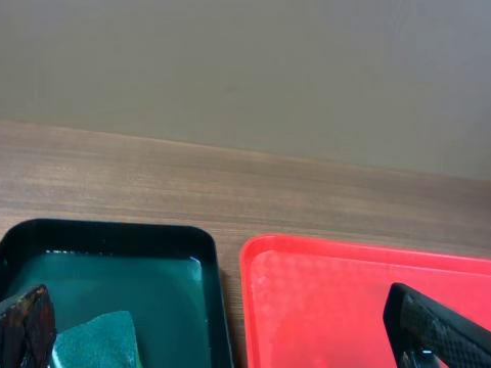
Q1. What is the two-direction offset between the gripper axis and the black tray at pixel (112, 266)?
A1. 4.1 inches to the left and 5.5 inches down

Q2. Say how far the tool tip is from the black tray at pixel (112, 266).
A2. Approx. 10.0 inches

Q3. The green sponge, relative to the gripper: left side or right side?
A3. Left

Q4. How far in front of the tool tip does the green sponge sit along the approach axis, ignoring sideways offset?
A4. Approx. 3.1 inches

